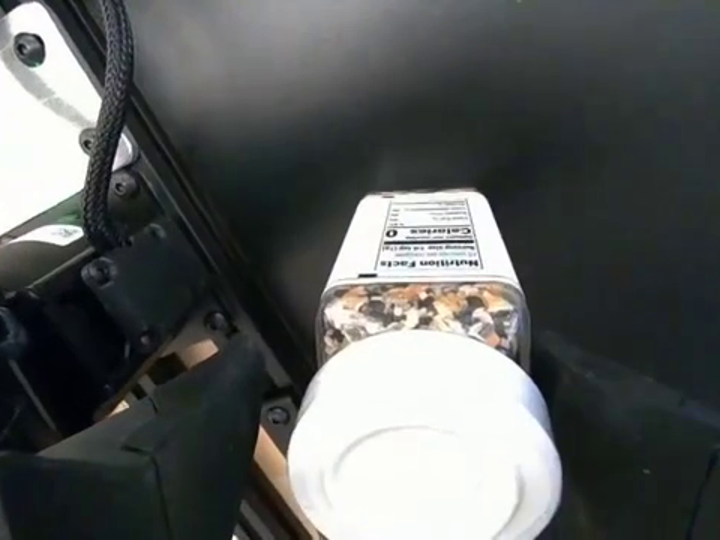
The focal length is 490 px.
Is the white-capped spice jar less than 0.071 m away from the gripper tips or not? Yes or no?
yes
